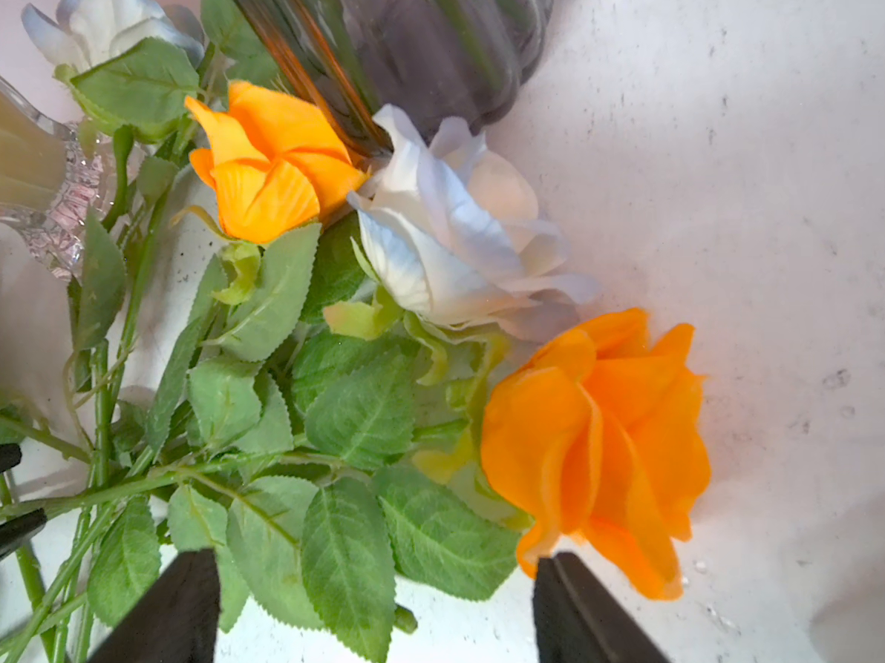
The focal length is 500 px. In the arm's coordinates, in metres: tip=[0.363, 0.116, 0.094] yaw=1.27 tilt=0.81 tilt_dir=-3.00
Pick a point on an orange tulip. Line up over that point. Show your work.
Orange tulip: at (278, 167)
Where the gripper would land: (463, 534)
Error right in the picture ~ -0.044 m
Error up in the picture ~ 0.097 m
Picture right, in the arm's axes = (cos(yaw), sin(yaw)) = (cos(1.27), sin(1.27)) = (0.296, 0.955)
Picture up, in the arm's axes = (-sin(yaw), cos(yaw)) = (-0.955, 0.296)
Move = error right * picture right + error up * picture up = -0.044 * (0.296, 0.955) + 0.097 * (-0.955, 0.296) = (-0.106, -0.013) m
Target = tip + move = (0.363, 0.116) + (-0.106, -0.013) = (0.257, 0.103) m
Distance to move = sqrt((-0.106)**2 + (-0.013)**2) = 0.107 m
Lined up before moving (within 0.02 m)? 0.107 >= 0.02, so no
